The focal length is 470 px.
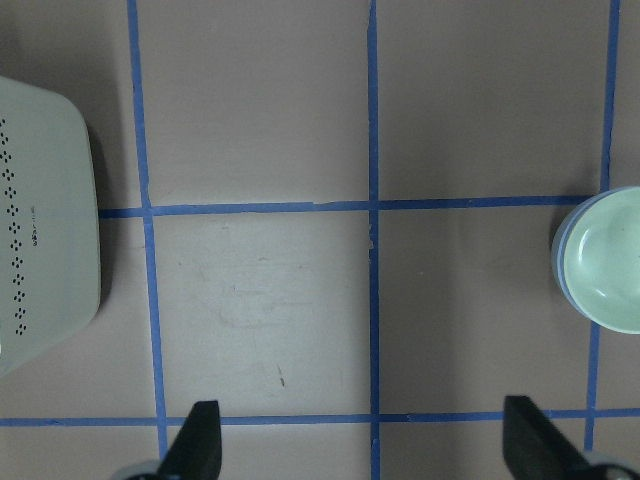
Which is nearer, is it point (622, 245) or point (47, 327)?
point (47, 327)

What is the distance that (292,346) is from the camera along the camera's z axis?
1.694 feet

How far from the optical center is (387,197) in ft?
1.597

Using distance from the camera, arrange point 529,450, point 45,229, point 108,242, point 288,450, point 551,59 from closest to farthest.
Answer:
1. point 529,450
2. point 45,229
3. point 551,59
4. point 108,242
5. point 288,450

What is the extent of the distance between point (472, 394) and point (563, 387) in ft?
0.340

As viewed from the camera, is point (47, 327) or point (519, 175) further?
point (519, 175)

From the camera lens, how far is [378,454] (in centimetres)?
53.2

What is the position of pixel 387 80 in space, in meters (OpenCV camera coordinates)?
(0.059, -0.157, 0.464)

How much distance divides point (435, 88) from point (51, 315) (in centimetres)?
41.2

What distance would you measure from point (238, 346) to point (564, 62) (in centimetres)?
44.6

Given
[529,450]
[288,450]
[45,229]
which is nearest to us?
[529,450]

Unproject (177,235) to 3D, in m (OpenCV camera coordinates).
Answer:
(-0.160, -0.003, 0.497)

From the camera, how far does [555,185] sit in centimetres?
48.5

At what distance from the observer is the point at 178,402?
1.739 feet

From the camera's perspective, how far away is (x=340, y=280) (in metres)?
0.502

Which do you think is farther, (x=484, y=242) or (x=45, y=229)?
(x=484, y=242)

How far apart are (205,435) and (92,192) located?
1.325 feet

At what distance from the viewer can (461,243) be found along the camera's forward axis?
0.495m

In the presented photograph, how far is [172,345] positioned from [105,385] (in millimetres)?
95

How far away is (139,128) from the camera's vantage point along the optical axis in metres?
0.476

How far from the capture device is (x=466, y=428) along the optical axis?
1.748 feet

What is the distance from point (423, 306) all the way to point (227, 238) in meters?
0.223

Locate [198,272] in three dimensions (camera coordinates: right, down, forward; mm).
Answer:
(-140, 37, 504)
